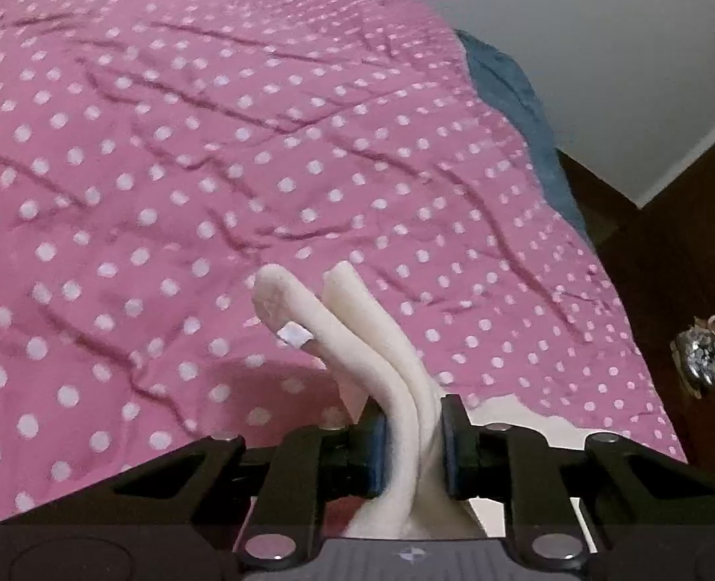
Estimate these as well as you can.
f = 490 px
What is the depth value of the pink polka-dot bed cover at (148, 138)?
27.2 cm
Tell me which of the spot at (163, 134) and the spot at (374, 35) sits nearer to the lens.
The spot at (163, 134)
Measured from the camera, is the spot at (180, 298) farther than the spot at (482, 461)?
Yes
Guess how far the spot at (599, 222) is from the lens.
256.7 cm
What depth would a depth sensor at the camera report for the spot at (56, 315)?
19.4 cm
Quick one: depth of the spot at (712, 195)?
209.1 cm
